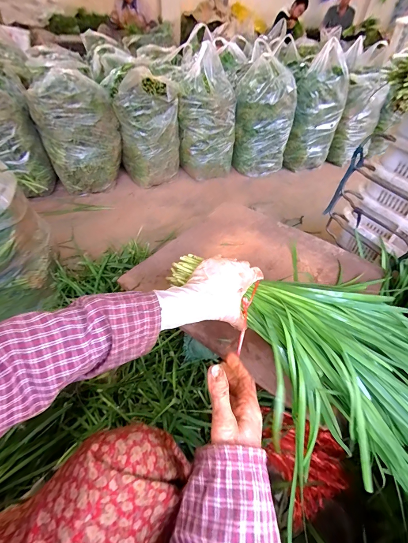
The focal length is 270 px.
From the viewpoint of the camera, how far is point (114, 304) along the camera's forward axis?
0.983 ft

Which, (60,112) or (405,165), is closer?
(405,165)

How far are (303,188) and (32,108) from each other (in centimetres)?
140.7

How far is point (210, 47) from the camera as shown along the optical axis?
1.212m

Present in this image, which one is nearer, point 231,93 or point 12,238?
point 12,238

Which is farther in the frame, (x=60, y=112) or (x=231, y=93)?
(x=231, y=93)

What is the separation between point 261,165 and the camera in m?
1.586

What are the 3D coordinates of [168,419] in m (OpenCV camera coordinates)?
(-0.072, 0.298, 0.536)

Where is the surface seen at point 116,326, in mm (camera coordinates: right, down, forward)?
(-96, 61, 294)

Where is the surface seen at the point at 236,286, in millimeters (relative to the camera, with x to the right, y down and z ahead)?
(45, 21, 366)

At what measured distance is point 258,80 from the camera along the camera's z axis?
4.320ft

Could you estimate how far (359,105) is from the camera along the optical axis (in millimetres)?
1591

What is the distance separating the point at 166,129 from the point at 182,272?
3.729 ft

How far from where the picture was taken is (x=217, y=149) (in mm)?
1482

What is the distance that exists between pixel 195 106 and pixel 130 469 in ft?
4.798

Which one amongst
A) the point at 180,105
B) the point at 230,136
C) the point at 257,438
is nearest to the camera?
the point at 257,438

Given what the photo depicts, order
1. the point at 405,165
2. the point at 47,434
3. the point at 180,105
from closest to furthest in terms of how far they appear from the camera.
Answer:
the point at 47,434 < the point at 405,165 < the point at 180,105

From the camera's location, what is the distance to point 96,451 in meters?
0.276

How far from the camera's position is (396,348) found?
327 millimetres

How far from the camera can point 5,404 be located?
0.246 m

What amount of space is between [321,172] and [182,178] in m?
0.899

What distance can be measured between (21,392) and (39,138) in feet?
4.289

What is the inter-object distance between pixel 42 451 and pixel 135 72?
1.295 metres
